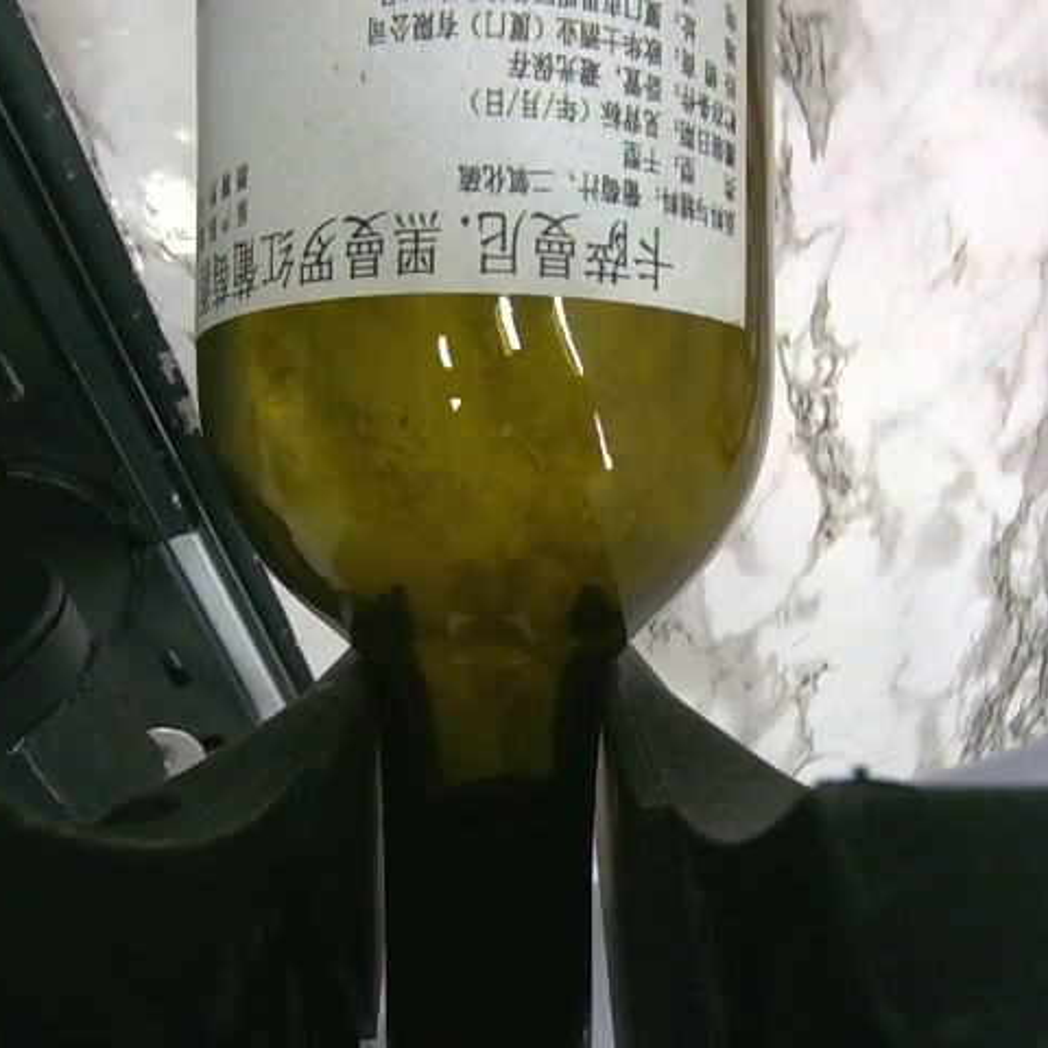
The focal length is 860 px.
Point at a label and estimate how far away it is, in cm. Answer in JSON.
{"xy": [402, 147], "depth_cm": 8.0}
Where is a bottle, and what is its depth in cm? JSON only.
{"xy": [483, 239], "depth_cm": 7.9}
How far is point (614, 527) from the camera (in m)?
0.092
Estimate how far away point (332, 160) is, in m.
0.082
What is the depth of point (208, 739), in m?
0.315
